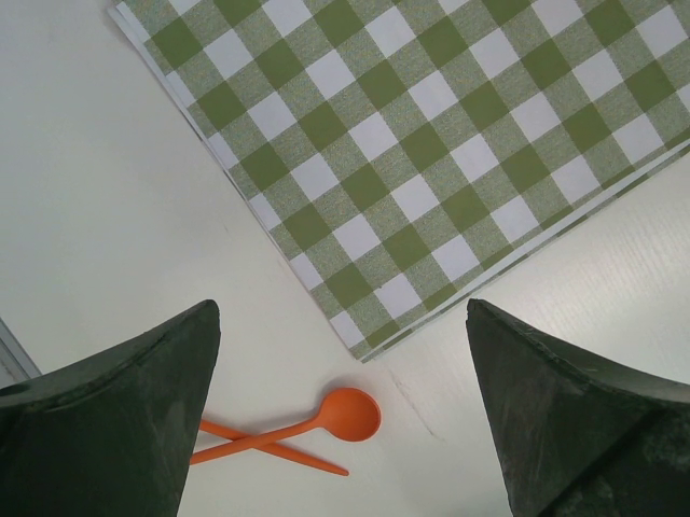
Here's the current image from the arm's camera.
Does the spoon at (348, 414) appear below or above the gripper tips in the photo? below
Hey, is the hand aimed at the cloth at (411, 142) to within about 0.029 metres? no
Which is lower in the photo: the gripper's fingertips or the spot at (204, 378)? the spot at (204, 378)
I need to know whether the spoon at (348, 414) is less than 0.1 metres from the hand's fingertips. no
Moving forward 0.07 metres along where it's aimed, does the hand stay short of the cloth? yes
